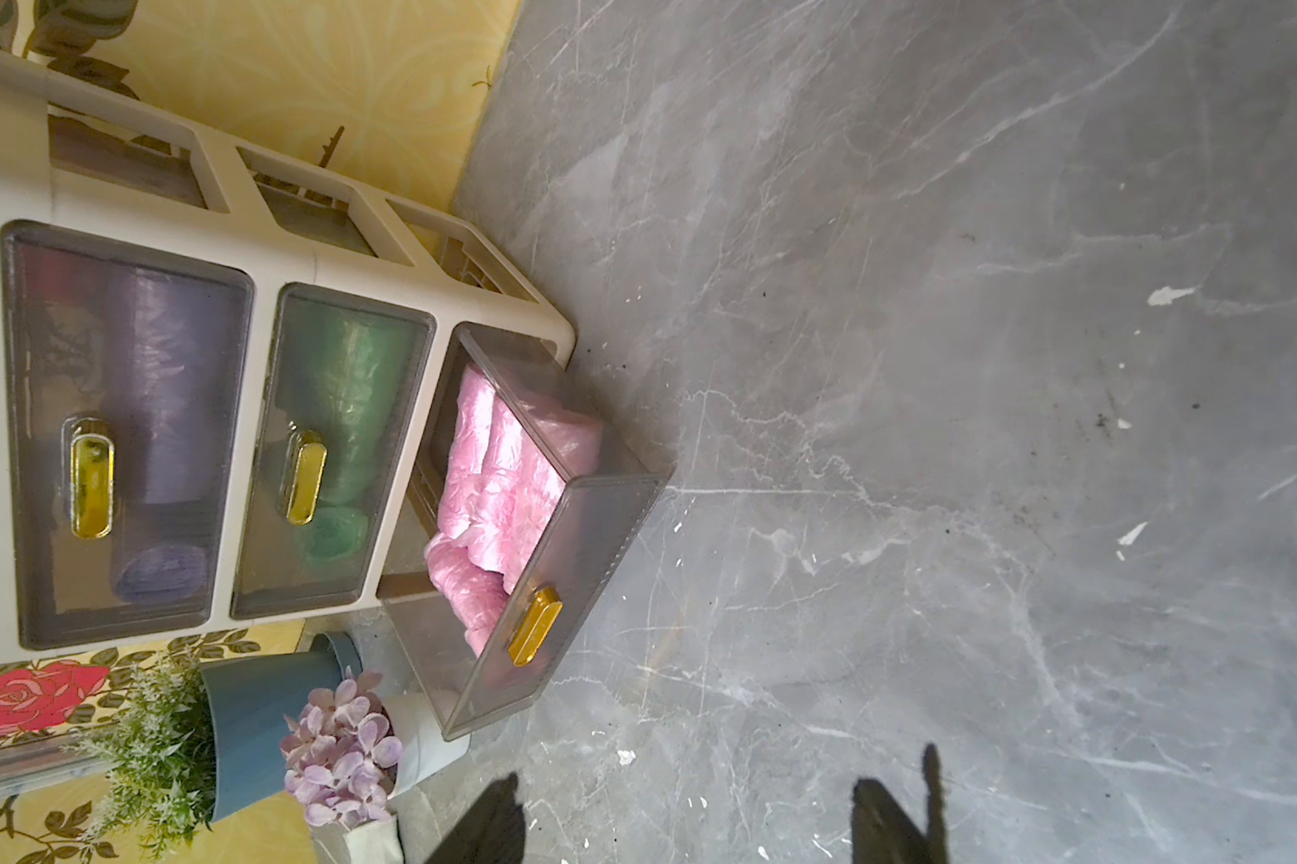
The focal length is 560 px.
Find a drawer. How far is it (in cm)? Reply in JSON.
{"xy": [126, 320], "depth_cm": 21.0}
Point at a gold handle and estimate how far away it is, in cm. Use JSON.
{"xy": [542, 615], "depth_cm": 28.9}
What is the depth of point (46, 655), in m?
0.247
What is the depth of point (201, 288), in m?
0.218
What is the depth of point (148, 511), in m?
0.247
